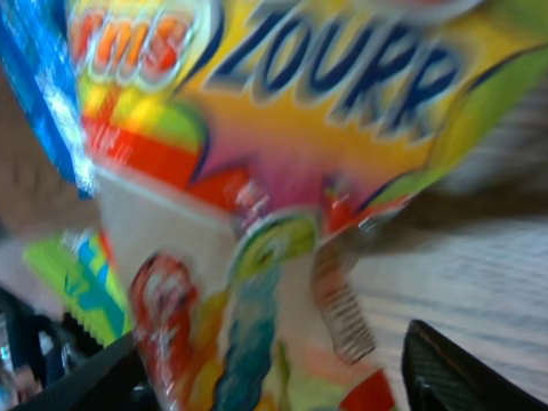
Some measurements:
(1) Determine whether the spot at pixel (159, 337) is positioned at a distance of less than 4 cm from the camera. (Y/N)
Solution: N
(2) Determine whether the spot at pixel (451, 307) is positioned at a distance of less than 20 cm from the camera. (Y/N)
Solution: Y
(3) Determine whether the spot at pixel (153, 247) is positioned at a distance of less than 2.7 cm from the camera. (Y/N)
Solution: N
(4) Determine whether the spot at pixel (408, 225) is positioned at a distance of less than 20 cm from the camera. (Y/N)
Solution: Y
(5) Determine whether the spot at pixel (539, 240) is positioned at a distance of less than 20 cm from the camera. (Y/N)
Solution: Y
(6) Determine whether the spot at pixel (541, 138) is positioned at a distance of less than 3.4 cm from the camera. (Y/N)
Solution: N
